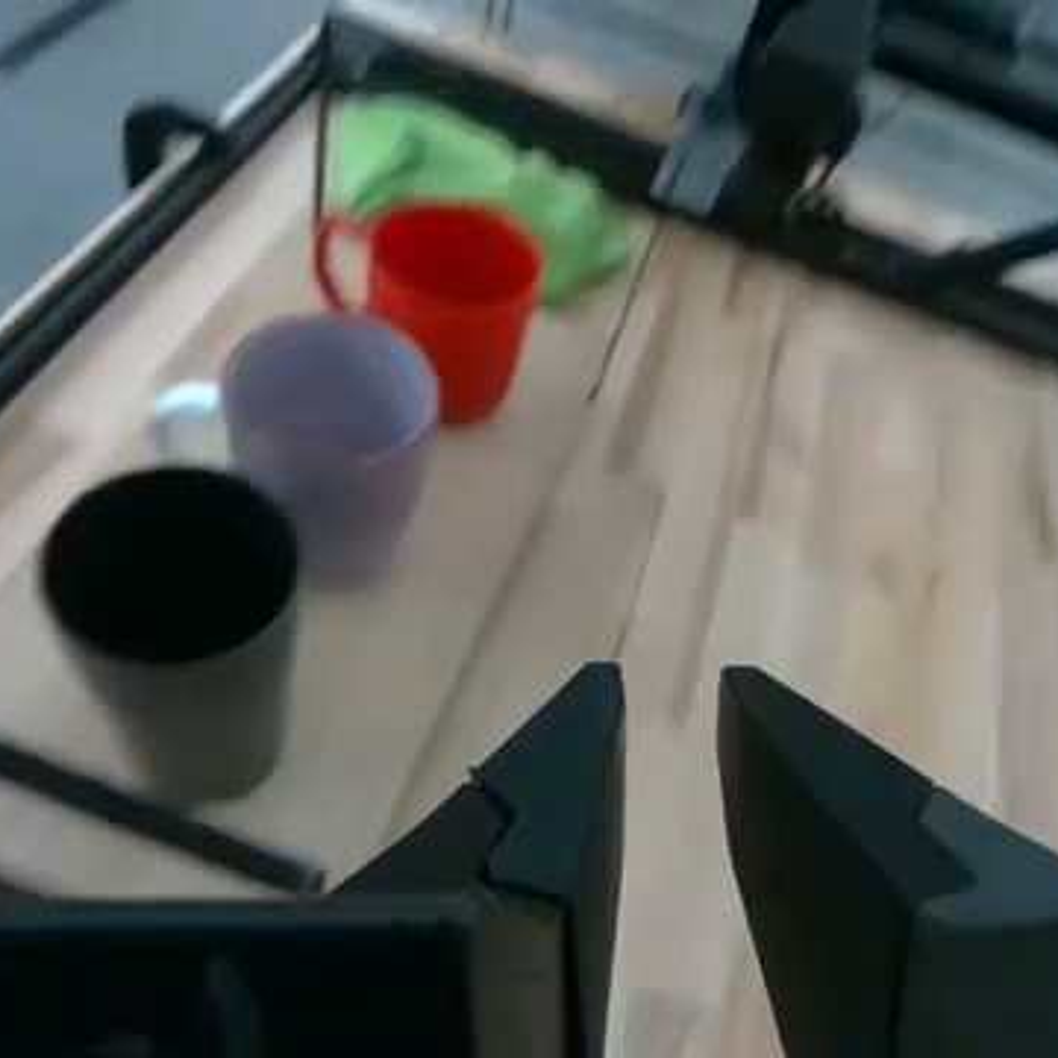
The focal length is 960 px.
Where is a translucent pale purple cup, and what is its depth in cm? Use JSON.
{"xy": [321, 401], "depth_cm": 43.3}
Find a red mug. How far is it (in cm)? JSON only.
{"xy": [451, 254], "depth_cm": 54.9}
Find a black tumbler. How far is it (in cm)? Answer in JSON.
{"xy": [171, 553], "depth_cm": 33.0}
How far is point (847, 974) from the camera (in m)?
0.07
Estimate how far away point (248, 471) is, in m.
0.38
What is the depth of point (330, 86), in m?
0.81
